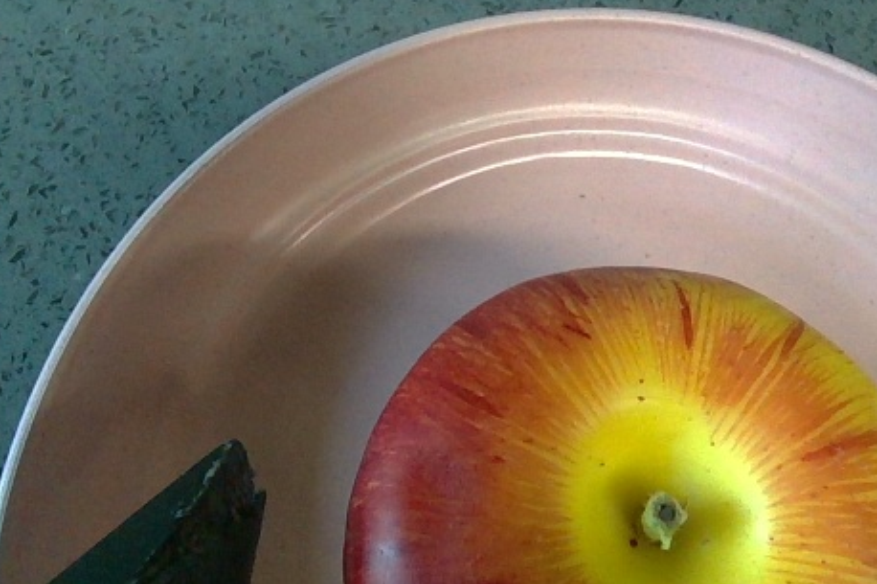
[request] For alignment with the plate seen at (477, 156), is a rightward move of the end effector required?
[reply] No
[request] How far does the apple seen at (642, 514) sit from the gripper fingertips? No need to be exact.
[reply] 1 in
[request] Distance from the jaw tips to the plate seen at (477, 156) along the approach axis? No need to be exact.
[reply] 3 in
